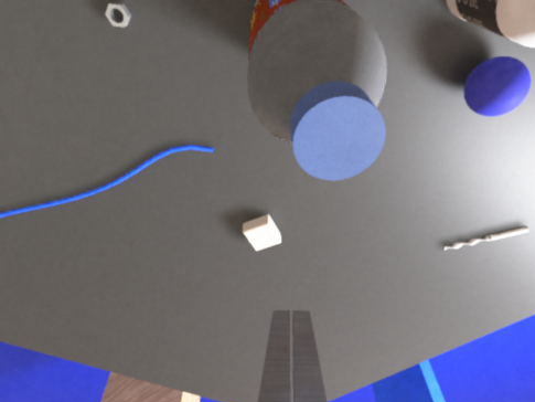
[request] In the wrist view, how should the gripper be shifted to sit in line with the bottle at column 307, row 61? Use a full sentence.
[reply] The lateral and vertical move bringing the gripper in line with the bottle at column 307, row 61 is 0.2 inches right and 3.8 inches up.
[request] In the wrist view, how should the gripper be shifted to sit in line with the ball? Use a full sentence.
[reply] The lateral and vertical move bringing the gripper in line with the ball is 5.7 inches right and 3.1 inches up.
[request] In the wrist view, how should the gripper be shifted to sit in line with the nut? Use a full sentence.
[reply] The lateral and vertical move bringing the gripper in line with the nut is 4.7 inches left and 4.7 inches up.
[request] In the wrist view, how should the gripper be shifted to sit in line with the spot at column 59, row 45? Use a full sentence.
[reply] The lateral and vertical move bringing the gripper in line with the spot at column 59, row 45 is 6.5 inches left and 4.1 inches up.
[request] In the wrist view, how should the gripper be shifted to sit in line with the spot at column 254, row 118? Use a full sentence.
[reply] The lateral and vertical move bringing the gripper in line with the spot at column 254, row 118 is 1.2 inches left and 2.0 inches up.
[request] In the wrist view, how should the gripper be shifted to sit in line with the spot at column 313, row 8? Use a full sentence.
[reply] The lateral and vertical move bringing the gripper in line with the spot at column 313, row 8 is 0.3 inches right and 4.5 inches up.
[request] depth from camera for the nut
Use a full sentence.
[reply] The z-distance from the camera to the nut is 8.7 inches.
